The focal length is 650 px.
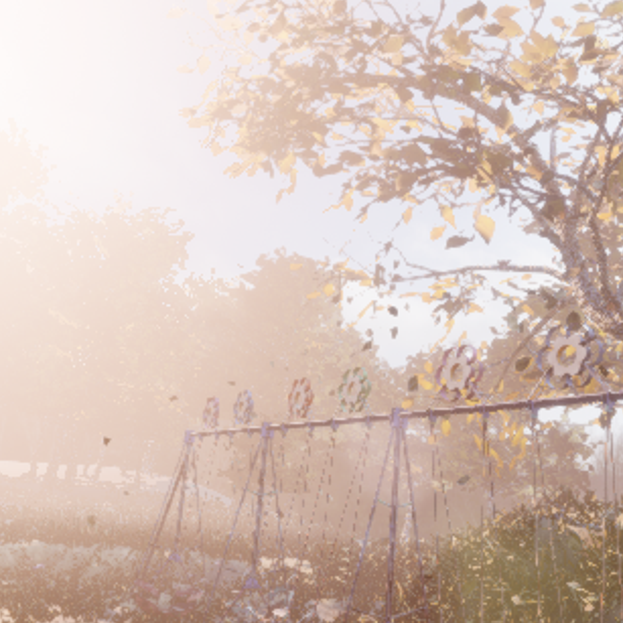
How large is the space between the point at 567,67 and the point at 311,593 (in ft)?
68.3

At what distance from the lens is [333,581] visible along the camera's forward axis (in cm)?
2808

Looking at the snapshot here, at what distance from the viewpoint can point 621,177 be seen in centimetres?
2552

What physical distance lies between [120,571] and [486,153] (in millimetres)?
23023

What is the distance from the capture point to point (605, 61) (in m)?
24.1

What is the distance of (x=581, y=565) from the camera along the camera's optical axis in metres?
16.9

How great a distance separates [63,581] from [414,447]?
3723 centimetres

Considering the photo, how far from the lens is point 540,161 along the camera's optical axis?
26.8 metres

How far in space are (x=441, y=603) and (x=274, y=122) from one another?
2156cm

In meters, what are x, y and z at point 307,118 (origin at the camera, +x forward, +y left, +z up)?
(29.63, 0.27, 8.42)

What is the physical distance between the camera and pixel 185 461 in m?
23.7

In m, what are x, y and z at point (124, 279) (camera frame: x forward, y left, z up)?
(79.10, 23.06, 3.63)

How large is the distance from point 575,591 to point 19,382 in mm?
58169

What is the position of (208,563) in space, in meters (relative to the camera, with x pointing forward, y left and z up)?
(29.39, 4.90, -11.87)

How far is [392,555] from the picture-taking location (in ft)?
44.0

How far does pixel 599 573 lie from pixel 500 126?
1716 cm

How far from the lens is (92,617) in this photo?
19019 millimetres

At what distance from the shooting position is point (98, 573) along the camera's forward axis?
87.9 feet
